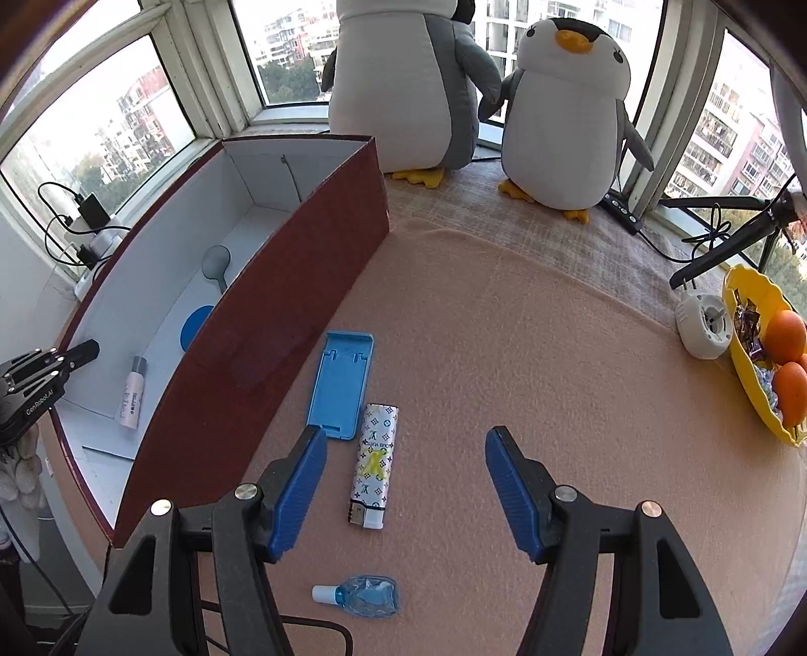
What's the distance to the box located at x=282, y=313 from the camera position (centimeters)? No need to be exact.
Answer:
18 cm
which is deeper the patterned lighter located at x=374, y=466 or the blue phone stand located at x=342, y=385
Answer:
The blue phone stand
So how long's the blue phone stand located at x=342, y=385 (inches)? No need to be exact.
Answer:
3 in
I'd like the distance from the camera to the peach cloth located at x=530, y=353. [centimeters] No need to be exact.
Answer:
22 cm
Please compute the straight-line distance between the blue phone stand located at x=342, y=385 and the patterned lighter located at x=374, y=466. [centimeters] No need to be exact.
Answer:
6 cm
